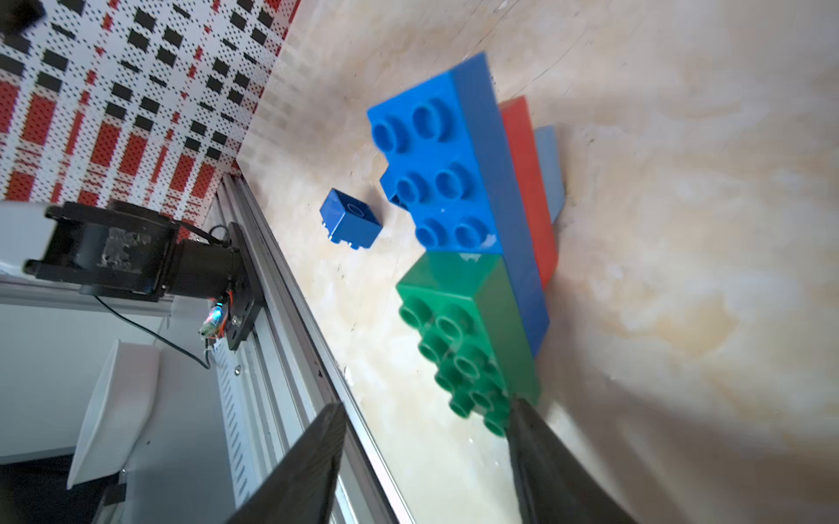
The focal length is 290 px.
<question>With only the camera's flash lighting them and equally reflective surfaces, which should I tell someone will look dimmer, the blue toy brick located at column 351, row 222 or the green brick located at column 455, row 291?</question>
<answer>the blue toy brick</answer>
<question>Suppose the blue toy brick located at column 351, row 222 were placed in the green brick located at column 455, row 291's spot. Would it appear smaller in the camera image than it does now?</question>
<answer>no</answer>
